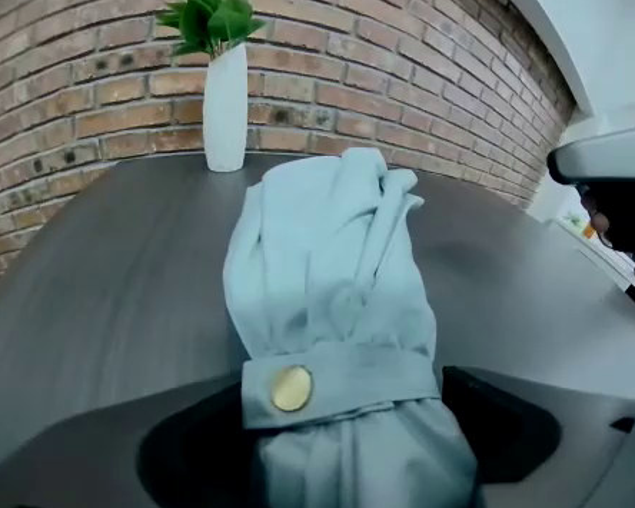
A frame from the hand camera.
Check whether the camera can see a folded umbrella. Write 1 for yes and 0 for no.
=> 1
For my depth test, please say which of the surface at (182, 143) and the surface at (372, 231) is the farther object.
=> the surface at (182, 143)
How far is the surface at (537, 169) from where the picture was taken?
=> 81.2 centimetres
